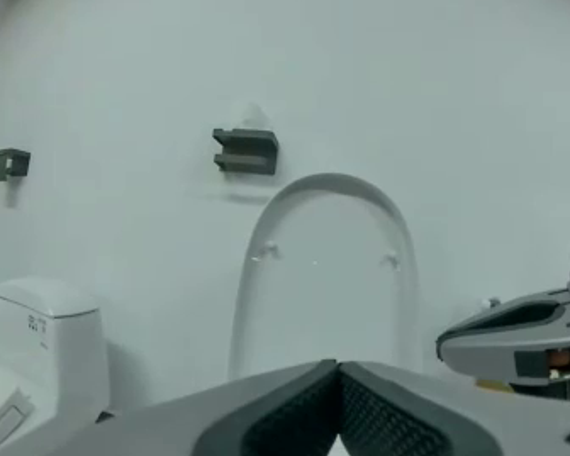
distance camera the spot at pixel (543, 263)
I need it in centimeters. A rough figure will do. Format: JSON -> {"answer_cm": 63}
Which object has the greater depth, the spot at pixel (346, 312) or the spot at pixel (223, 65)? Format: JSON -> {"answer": "spot at pixel (223, 65)"}
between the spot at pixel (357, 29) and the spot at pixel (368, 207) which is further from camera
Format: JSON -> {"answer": "spot at pixel (357, 29)"}
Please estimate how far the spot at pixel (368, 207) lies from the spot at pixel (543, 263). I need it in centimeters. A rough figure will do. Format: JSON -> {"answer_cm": 76}
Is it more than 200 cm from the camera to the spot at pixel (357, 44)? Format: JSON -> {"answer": false}
